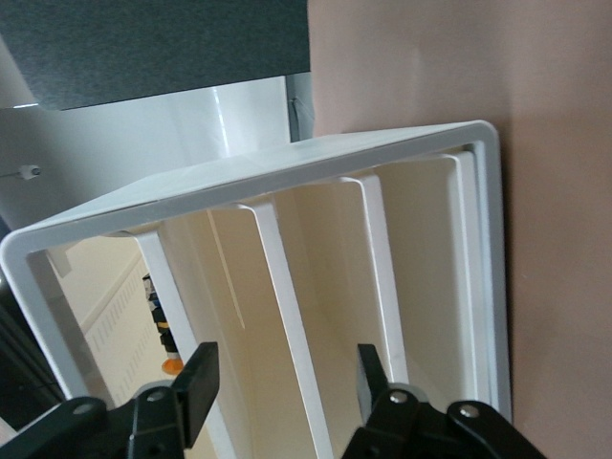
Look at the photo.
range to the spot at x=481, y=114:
10.0 inches
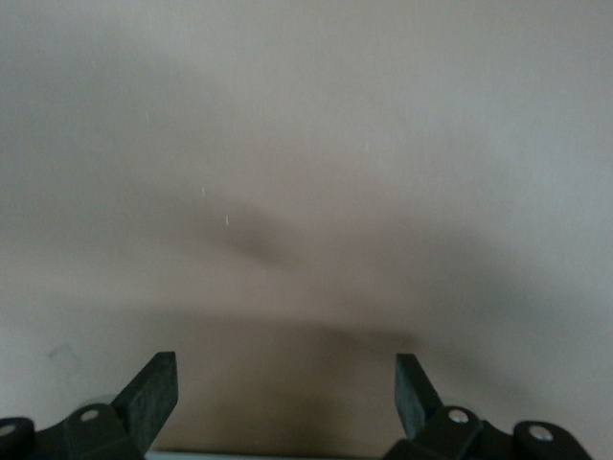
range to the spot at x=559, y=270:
11.2 inches
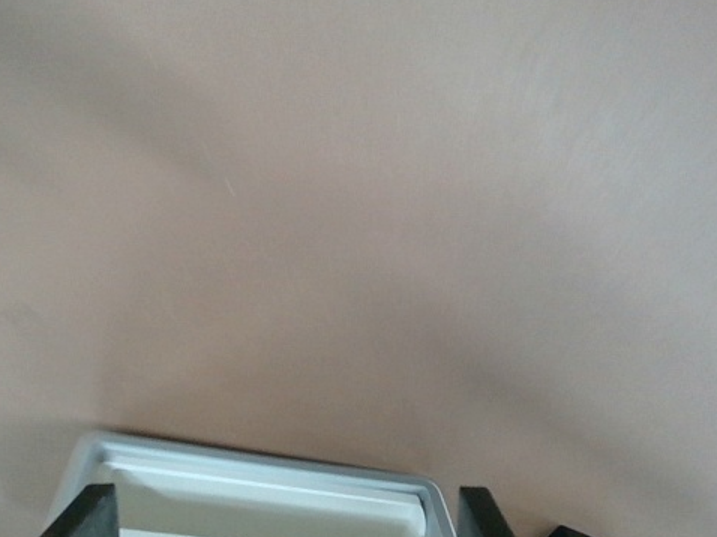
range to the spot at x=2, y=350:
15.3 inches
